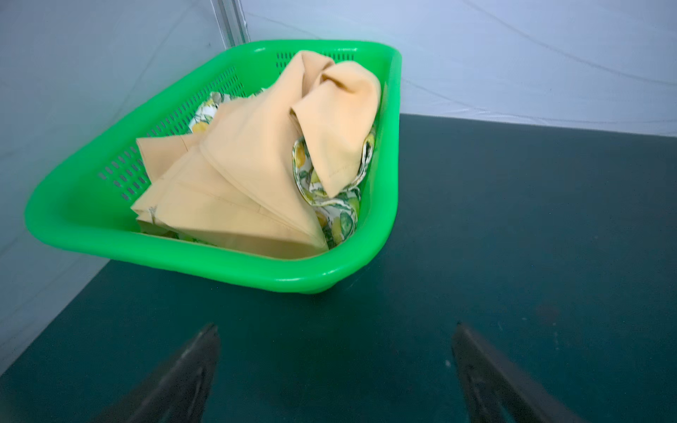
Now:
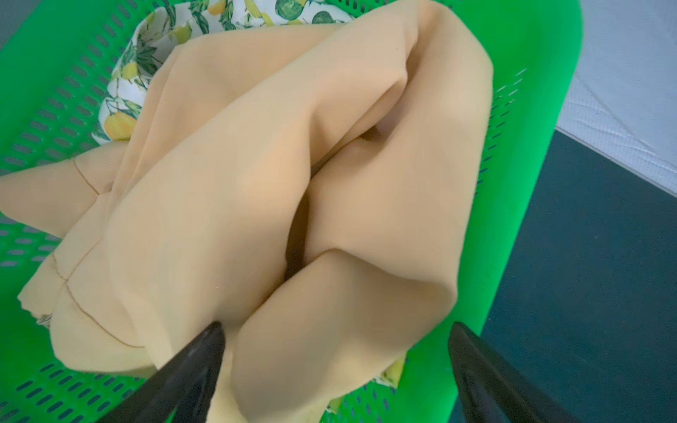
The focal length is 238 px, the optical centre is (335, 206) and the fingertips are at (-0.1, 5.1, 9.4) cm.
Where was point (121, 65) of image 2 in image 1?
[204, 102]
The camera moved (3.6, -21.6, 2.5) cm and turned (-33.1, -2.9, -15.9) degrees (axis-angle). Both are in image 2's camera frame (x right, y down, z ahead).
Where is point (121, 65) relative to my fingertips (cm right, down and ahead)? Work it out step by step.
Same point in image 1: (204, 102)
Lens distortion: small
Corrected for the turn = (204, 102) rotated by (33.1, 2.9, 15.9) degrees = (213, -216)
Shift in y = -216 - 65 = -281 px
Pixels from centre = -216 - 206 = -422 px
Depth = (focal length · move down - pixels from centre · move ahead) / shift = (238 · (-21.6) - (-422) · 2.5) / (-281) = (-5140.8 - (-1055)) / (-281) = -4085.8 / (-281) = 14.5 cm
Right of the camera ≈ -13.1 cm
Down from the camera ≈ -8.1 cm
From the fingertips = (right, down, depth) - fingertips = (-13.1, -8.1, 14.5) - (-0.1, 5.1, 9.4) = (-13.0, -13.2, 5.1) cm
Between the fingers? no
